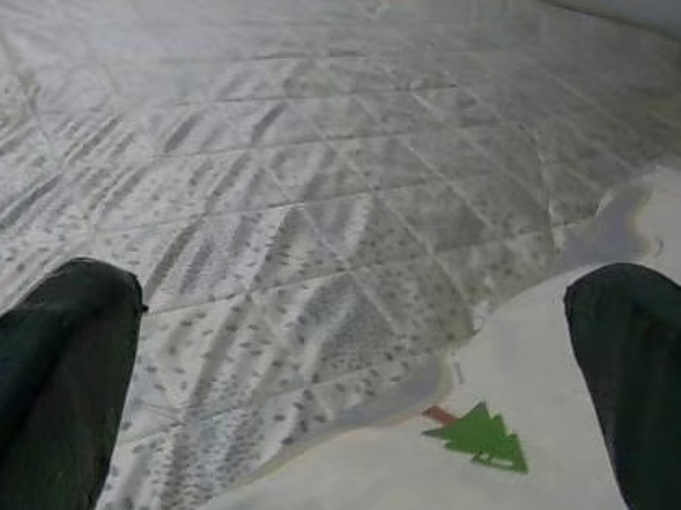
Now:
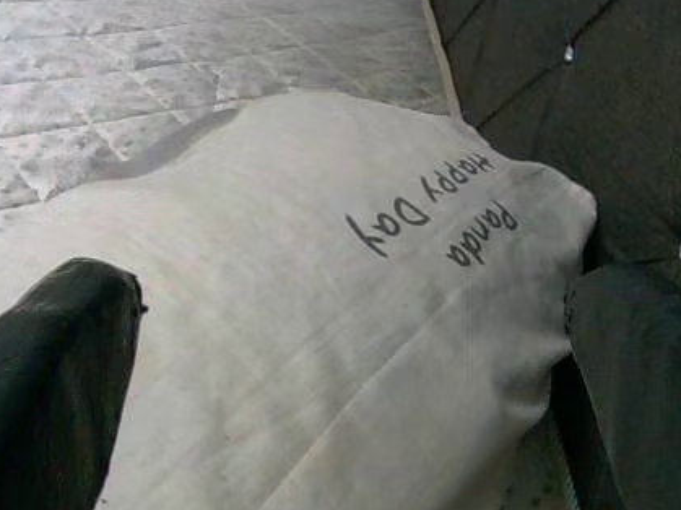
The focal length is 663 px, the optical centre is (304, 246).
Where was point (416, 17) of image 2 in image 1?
out of view
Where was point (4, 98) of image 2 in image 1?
[369, 151]
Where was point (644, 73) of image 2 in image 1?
out of view
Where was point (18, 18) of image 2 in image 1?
[353, 72]
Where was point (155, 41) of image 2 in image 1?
[469, 99]
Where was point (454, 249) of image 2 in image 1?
out of view
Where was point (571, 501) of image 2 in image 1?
out of view
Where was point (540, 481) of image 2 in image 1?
out of view
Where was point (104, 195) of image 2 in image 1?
hidden
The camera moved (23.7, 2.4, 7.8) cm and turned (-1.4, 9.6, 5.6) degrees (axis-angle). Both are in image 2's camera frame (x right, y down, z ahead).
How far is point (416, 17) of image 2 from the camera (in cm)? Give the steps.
In image 1: out of view, so can't triangulate
Depth ~ 107.5 cm
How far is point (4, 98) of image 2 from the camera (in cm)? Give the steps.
In image 1: (369, 151)
Lens distortion: small
Without the rotation = (369, 151) rotated by (1.4, -9.6, -5.6) degrees = (247, 134)
Parallax in x = 247 - 4 = 243 px
Pixels from centre = 247 - 304 = -57 px
Depth = (focal length * move right - pixels from centre * move ahead) / parallax = (663 * 23.7 - (-57) * 7.8) / 243 = (15713.1 - (-444.6)) / 243 = 16157.7 / 243 = 66.5 cm
